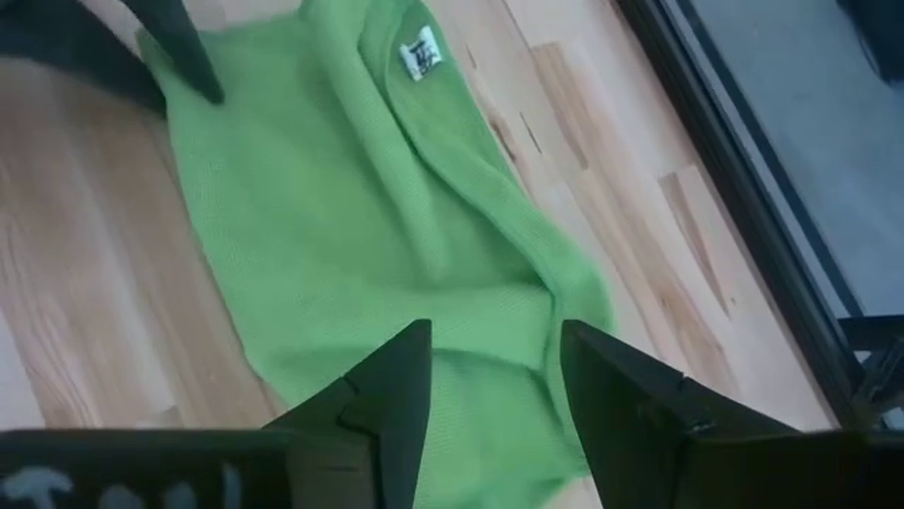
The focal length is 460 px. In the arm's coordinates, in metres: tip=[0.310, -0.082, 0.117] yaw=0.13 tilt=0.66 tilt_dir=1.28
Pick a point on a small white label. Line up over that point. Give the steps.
Small white label: pixel (417, 57)
Going straight down, the gripper lands at: (394, 351)
Error right in the picture ≈ 0.006 m
Error up in the picture ≈ 0.169 m
Picture right, in the arm's axes = (cos(yaw), sin(yaw)) = (cos(0.13), sin(0.13)) = (0.992, 0.130)
Picture up, in the arm's axes = (-sin(yaw), cos(yaw)) = (-0.130, 0.992)
Move = error right * picture right + error up * picture up = 0.006 * (0.992, 0.130) + 0.169 * (-0.130, 0.992) = (-0.016, 0.168) m
Target = tip + move = (0.310, -0.082) + (-0.016, 0.168) = (0.294, 0.086) m
Distance to move = sqrt((-0.016)^2 + 0.168^2) = 0.169 m
Lined up to begin with (within 0.02 m)? 0.169 >= 0.02, so no
